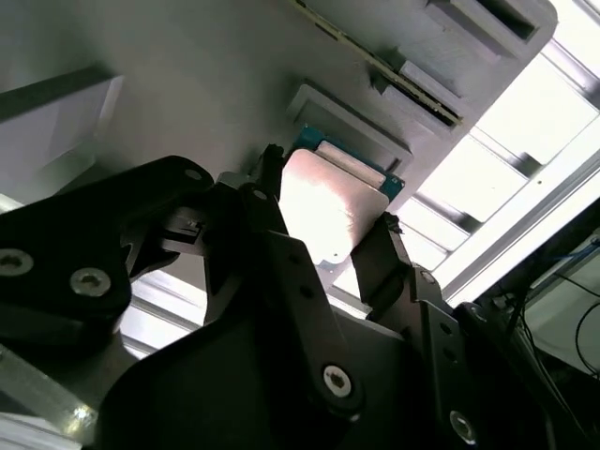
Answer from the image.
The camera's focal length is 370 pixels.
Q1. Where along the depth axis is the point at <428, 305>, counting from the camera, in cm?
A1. 9.9 cm

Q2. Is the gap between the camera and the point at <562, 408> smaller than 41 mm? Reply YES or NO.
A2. NO

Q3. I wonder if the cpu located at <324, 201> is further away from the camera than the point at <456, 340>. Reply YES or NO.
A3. YES

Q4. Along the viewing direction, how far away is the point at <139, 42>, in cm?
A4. 15.3 cm

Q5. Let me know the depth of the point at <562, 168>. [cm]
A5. 18.0 cm

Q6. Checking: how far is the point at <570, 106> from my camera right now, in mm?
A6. 165 mm

